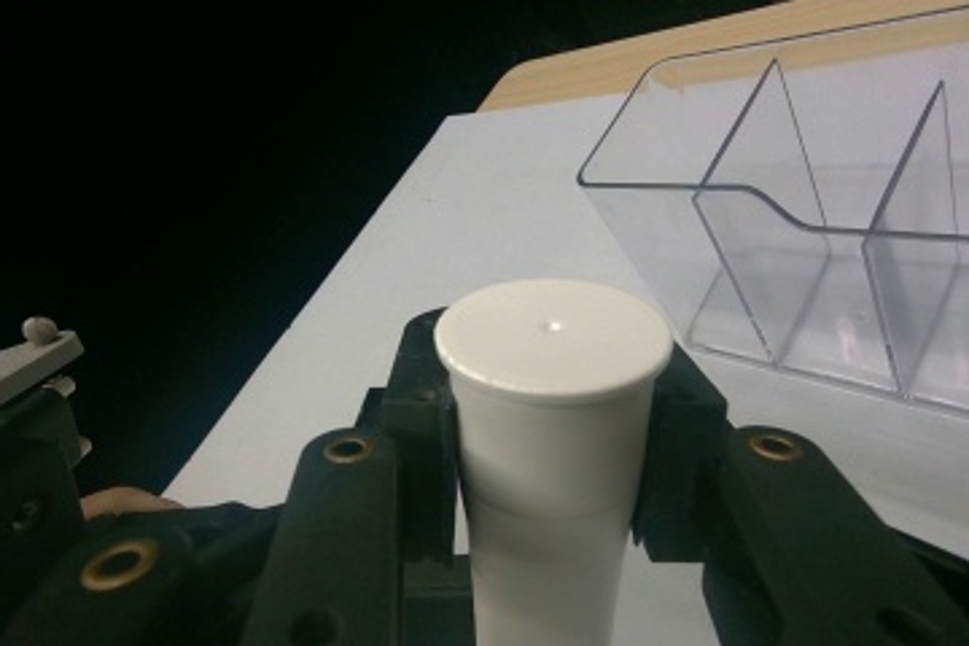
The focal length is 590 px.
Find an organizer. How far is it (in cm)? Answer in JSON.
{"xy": [814, 173], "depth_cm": 20.4}
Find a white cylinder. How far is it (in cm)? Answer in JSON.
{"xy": [553, 345], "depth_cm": 7.9}
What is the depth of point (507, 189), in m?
0.41
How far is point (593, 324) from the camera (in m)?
0.08
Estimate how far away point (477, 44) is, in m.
1.30
